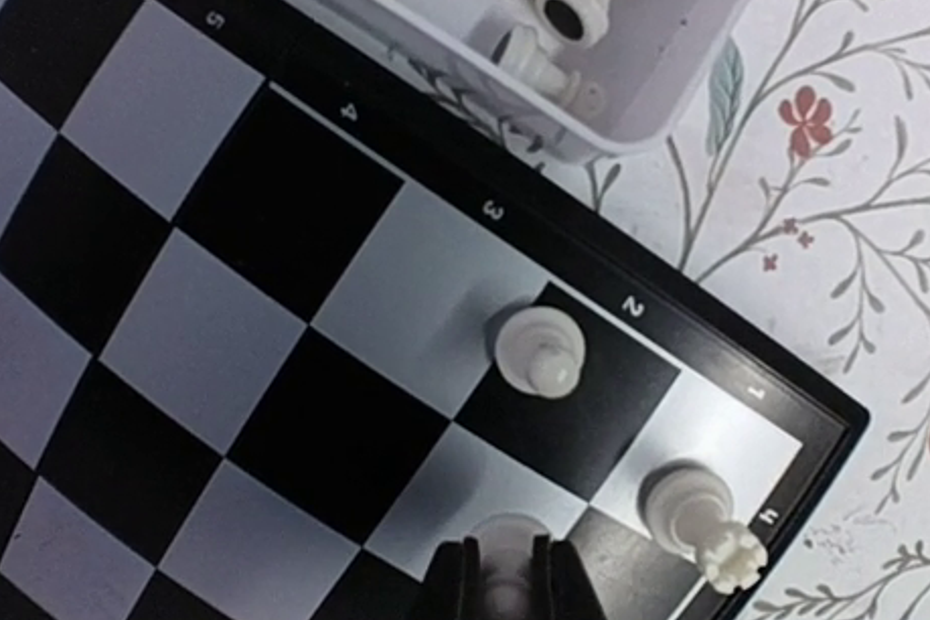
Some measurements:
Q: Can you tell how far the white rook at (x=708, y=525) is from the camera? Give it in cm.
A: 11.2 cm from the camera.
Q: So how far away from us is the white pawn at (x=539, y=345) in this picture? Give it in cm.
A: It's 11.9 cm away.
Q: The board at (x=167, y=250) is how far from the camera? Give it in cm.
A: Somewhere near 11.9 cm.
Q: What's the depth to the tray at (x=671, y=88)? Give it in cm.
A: Roughly 11.6 cm.
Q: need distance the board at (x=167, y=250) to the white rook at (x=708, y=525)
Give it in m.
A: It's about 0.111 m.
